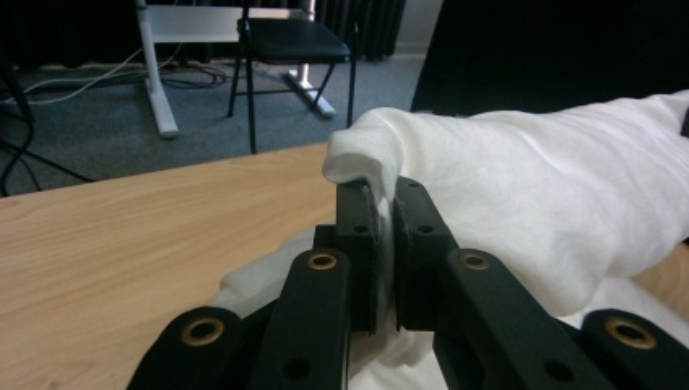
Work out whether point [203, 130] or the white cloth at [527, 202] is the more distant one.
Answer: Point [203, 130].
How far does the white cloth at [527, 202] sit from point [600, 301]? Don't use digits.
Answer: Two hundred eighty millimetres.
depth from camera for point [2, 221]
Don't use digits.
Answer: Three hundred ten millimetres.
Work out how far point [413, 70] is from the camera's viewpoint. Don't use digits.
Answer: Two thousand five hundred thirty-three millimetres.
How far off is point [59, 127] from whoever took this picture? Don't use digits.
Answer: One thousand three hundred ninety-seven millimetres.
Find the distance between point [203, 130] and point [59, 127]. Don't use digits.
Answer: Five hundred forty-four millimetres.
